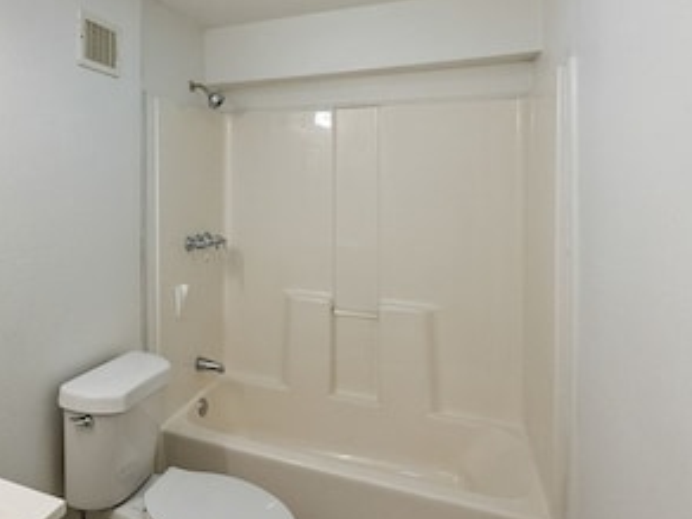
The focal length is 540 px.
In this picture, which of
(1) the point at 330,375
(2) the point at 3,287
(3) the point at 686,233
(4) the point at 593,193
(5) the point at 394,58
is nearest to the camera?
(3) the point at 686,233

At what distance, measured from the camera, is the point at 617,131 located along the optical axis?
54.9 inches

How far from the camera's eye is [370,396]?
2883 millimetres

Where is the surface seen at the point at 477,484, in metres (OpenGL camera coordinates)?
(0.47, -0.91, -2.68)

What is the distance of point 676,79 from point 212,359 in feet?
7.75

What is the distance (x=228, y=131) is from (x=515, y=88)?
1.37m

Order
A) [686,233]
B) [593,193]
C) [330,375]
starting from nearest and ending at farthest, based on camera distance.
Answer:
[686,233] < [593,193] < [330,375]

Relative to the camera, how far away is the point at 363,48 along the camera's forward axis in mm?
2476

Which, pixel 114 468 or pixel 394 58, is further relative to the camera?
pixel 394 58

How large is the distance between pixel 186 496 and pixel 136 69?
155 cm

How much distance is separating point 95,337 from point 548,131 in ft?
5.86

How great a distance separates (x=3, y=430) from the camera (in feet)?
4.59

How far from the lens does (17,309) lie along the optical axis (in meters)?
1.42

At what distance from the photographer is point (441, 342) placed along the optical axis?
9.25 ft

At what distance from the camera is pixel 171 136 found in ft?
7.36

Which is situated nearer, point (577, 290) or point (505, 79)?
point (577, 290)

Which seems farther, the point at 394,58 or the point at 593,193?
the point at 394,58

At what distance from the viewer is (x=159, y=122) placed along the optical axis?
2.13 metres

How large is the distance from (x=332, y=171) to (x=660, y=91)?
1794 millimetres

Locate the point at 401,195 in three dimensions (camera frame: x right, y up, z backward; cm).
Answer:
(22, 33, -277)

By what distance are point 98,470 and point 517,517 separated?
1.37m

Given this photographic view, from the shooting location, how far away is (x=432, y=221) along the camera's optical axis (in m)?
2.76

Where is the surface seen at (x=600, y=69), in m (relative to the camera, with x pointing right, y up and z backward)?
(0.58, 0.48, -1.50)
